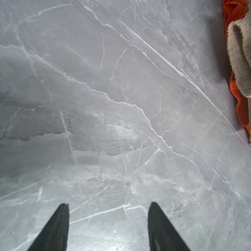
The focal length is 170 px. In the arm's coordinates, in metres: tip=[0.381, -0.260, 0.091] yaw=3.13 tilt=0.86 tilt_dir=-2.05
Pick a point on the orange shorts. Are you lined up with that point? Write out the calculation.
Orange shorts: at (233, 8)
Going straight down, the gripper lands at: (69, 195)
Gap right in the image ≈ 0.309 m
Gap up in the image ≈ 0.310 m
Image right, in the arm's axes = (cos(yaw), sin(yaw)) = (cos(3.13), sin(3.13)) = (-1.000, 0.012)
Image up, in the arm's axes = (-sin(yaw), cos(yaw)) = (-0.012, -1.000)
Move = gap right × image right + gap up × image up = 0.309 × (-1.000, 0.012) + 0.310 × (-0.012, -1.000) = (-0.313, -0.306) m
Target = tip + move = (0.381, -0.260) + (-0.313, -0.306) = (0.068, -0.566) m
Length of the move = √((-0.313)² + (-0.306)²) = 0.438 m
Lined up (within 0.02 m)? 0.438 ≥ 0.02, so no
